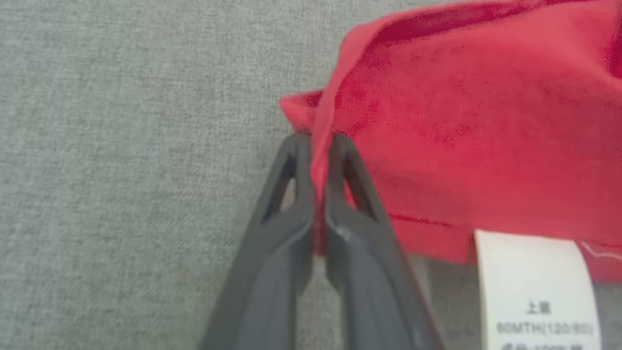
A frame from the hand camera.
Along the viewing direction, how far away is the white care label @ column 539, row 308 (centimeters)? Number only. Answer: 11.4
Could you check if pixel column 550, row 156 is closer to the camera than 30 cm? Reply YES or NO. Answer: YES
Depth to pixel column 80, row 98, please. (Unit: centimeters) Number only. Answer: 14.3
the depth at pixel column 488, row 96 (centimeters)? Number only. Answer: 13.1
Distance from camera to pixel column 151, row 49 minus distance to pixel column 535, row 223: what is it (centimeters)? Number only. Answer: 2.6
what's the real distance the white care label @ column 539, row 308 to pixel column 498, row 134
(Unit: centimeters) Number only. Answer: 4.5
